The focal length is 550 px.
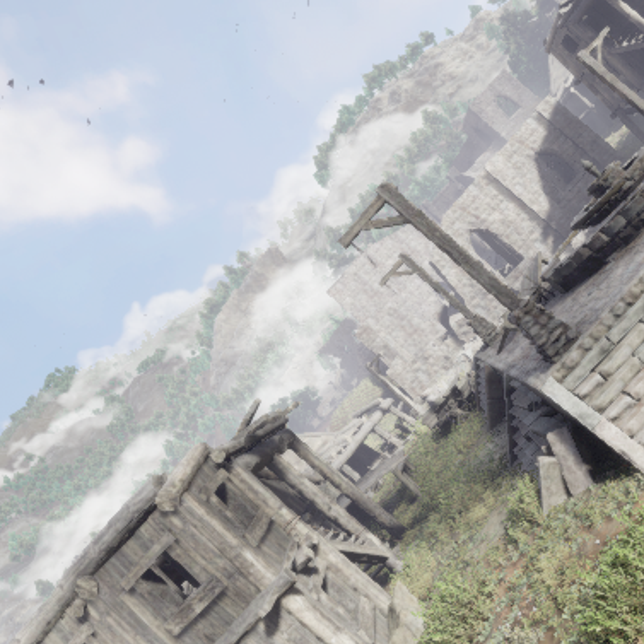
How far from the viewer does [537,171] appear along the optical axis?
3423cm

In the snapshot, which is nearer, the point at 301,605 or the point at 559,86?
the point at 301,605

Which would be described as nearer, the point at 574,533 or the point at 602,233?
the point at 574,533

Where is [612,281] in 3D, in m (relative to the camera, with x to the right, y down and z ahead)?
(6.19, -0.87, 10.94)

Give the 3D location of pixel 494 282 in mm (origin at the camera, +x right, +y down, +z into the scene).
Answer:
(3361, -753, 10205)

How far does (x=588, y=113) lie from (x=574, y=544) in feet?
153

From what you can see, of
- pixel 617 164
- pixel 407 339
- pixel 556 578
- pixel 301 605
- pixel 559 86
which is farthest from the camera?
pixel 559 86

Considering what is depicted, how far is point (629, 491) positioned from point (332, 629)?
5728 millimetres

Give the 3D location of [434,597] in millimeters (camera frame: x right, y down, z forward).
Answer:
(1987, 4752, 9258)

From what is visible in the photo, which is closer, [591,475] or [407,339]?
[591,475]

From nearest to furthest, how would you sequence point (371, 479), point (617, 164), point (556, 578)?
1. point (556, 578)
2. point (617, 164)
3. point (371, 479)

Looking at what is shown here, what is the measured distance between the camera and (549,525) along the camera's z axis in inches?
346

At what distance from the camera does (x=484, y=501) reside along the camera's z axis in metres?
12.6

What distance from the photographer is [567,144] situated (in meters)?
33.9

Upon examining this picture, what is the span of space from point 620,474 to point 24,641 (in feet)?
36.4

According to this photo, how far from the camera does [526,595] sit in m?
7.92

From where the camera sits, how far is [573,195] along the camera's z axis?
33.8m

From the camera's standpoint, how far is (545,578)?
7.52m

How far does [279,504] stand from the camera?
12.3 metres

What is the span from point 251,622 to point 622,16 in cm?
3348

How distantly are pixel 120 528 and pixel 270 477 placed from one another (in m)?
8.74

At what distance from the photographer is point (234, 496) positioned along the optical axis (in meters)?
11.9

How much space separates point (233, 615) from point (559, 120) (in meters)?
34.3
